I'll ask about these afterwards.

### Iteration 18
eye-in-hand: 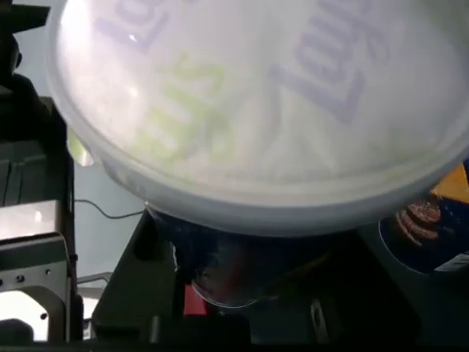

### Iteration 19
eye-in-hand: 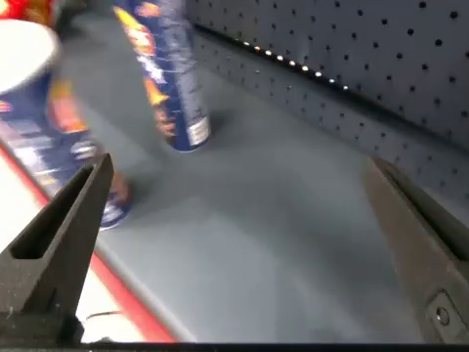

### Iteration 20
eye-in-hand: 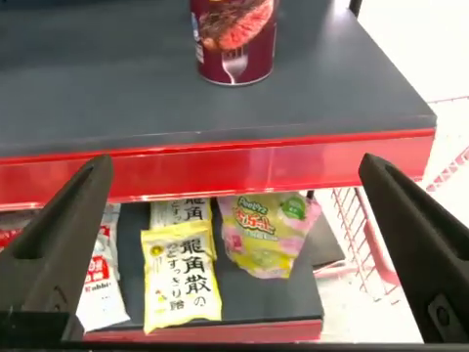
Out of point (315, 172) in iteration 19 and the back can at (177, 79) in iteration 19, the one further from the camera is point (315, 172) in iteration 19.
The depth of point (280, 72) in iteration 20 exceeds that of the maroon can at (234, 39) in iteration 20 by 4.6 cm.
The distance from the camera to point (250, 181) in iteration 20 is 28.3 cm.
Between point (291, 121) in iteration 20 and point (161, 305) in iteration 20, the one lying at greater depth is point (161, 305) in iteration 20.
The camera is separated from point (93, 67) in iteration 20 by 32.1 cm.
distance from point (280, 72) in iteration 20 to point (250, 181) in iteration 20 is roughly 11.7 cm
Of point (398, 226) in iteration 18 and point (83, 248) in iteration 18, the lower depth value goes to point (398, 226) in iteration 18.
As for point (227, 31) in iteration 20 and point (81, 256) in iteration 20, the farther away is point (227, 31) in iteration 20.
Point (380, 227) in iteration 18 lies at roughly 27.7 cm from the camera.
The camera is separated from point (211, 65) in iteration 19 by 49.4 cm.
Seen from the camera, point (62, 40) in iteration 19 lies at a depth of 56.7 cm.
